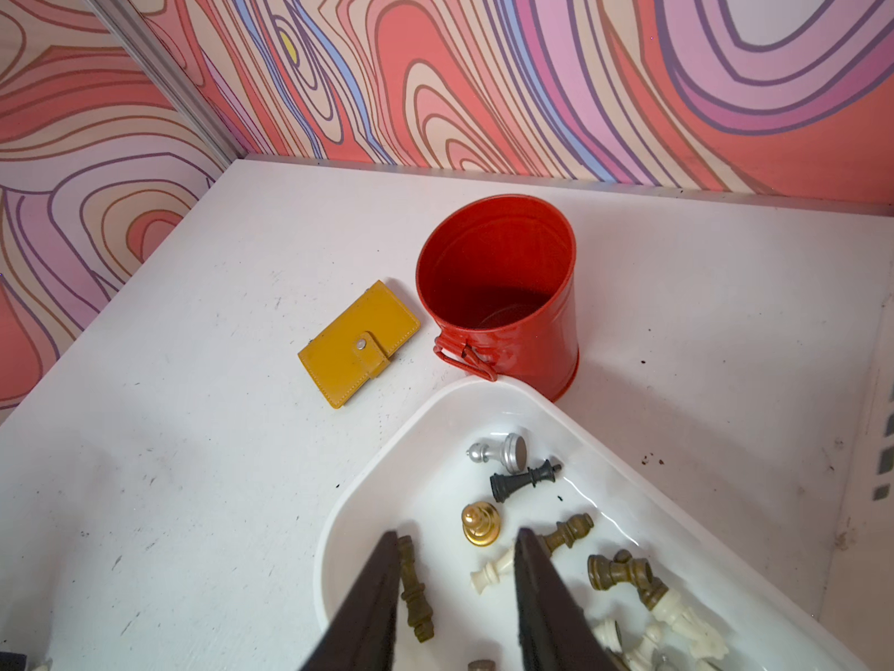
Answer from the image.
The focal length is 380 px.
Question: my fingertips and the yellow wallet: how far apart? Tell me briefly.
Answer: About 27.7 cm.

Question: how much further does the gripper need to advance to be level with the red cup
Tell me briefly.
Answer: 21.0 cm in the pointing direction.

Question: What offset, measured in the gripper's frame, separates the fingertips from the small white pawn at (494, 569)? Tell me briefly.
Answer: 2.1 cm to the right, 14.2 cm down and 8.8 cm forward, relative to the hand.

Question: Left/right offset of the red cup with respect to the end effector? Tell me briefly.
Answer: About 2.4 cm to the right, I think.

